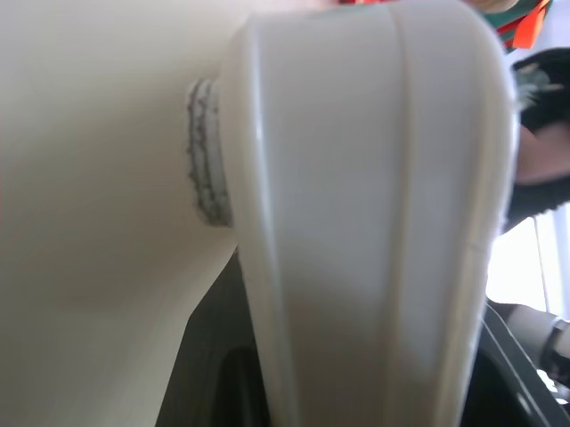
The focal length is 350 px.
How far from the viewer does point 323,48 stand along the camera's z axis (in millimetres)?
53

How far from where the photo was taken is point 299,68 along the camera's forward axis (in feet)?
0.172

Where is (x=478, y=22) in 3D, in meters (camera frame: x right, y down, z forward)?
(0.030, -0.030, 0.053)

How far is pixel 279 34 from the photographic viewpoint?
0.178 ft

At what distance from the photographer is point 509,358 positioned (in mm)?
63

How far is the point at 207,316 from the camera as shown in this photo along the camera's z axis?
0.216 feet

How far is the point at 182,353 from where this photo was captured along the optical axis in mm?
62

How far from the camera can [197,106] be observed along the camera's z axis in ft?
0.195

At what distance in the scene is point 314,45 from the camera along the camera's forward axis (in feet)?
0.175

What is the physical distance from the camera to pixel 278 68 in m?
0.053

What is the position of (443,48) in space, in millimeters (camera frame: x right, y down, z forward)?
(24, -25, 52)
